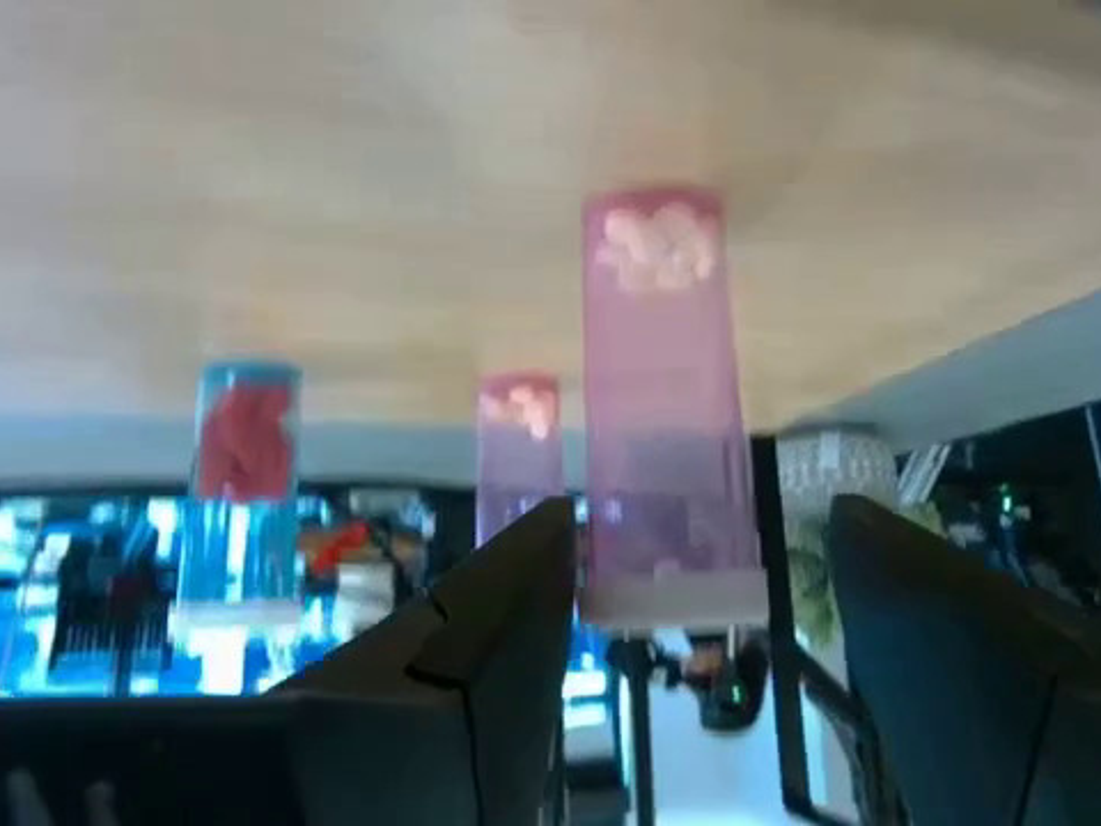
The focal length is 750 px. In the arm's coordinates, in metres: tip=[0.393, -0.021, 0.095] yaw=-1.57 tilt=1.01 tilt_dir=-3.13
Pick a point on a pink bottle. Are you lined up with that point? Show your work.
Pink bottle: at (666, 393)
Going straight down, the gripper lands at: (722, 539)
Offset right in the image ≈ -0.007 m
Offset up in the image ≈ 0.005 m
Image right, in the arm's axes = (cos(yaw), sin(yaw)) = (cos(-1.57), sin(-1.57)) = (0.001, -1.000)
Image up, in the arm's axes = (-sin(yaw), cos(yaw)) = (1.000, 0.001)
Move = offset right × image right + offset up × image up = -0.007 × (0.001, -1.000) + 0.005 × (1.000, 0.001) = (0.005, 0.007) m
Goal = tip + move = (0.393, -0.021) + (0.005, 0.007) = (0.398, -0.014) m
Length of the move = √(0.005² + 0.007²) = 0.009 m
Lined up (within 0.02 m)? 0.009 < 0.02, so yes
